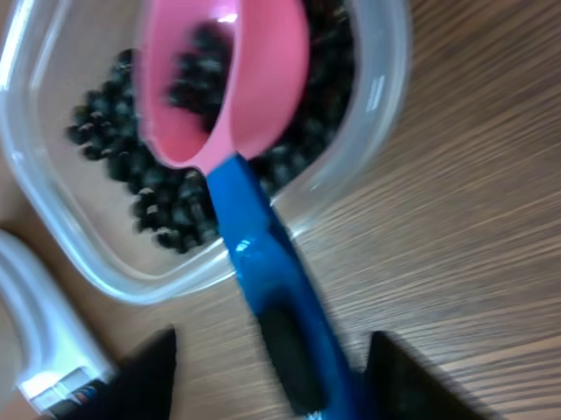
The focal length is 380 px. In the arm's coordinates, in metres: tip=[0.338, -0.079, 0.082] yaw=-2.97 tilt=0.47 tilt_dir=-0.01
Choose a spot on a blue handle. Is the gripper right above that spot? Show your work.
Blue handle: at (272, 278)
Going straight down, the gripper lands at: (276, 348)
Gap right in the picture ≈ -0.002 m
Gap up in the picture ≈ 0.018 m
Picture right, in the arm's axes = (cos(yaw), sin(yaw)) = (cos(-2.97), sin(-2.97)) = (-0.985, -0.171)
Picture up, in the arm's axes = (-sin(yaw), cos(yaw)) = (0.171, -0.985)
Move = gap right × picture right + gap up × picture up = -0.002 × (-0.985, -0.171) + 0.018 × (0.171, -0.985) = (0.005, -0.017) m
Target = tip + move = (0.338, -0.079) + (0.005, -0.017) = (0.343, -0.096) m
Distance to move = √(0.005² + (-0.017)²) = 0.018 m
Lined up (within 0.02 m)? 0.018 < 0.02, so yes
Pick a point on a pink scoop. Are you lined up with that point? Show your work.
Pink scoop: at (270, 44)
Going straight down, the gripper lands at: (276, 348)
Gap right in the picture ≈ -0.023 m
Gap up in the picture ≈ 0.073 m
Picture right, in the arm's axes = (cos(yaw), sin(yaw)) = (cos(-2.97), sin(-2.97)) = (-0.985, -0.171)
Picture up, in the arm's axes = (-sin(yaw), cos(yaw)) = (0.171, -0.985)
Move = gap right × picture right + gap up × picture up = -0.023 × (-0.985, -0.171) + 0.073 × (0.171, -0.985) = (0.035, -0.068) m
Target = tip + move = (0.338, -0.079) + (0.035, -0.068) = (0.373, -0.147) m
Distance to move = √(0.035² + (-0.068)²) = 0.076 m
Lined up (within 0.02 m)? 0.076 ≥ 0.02, so no
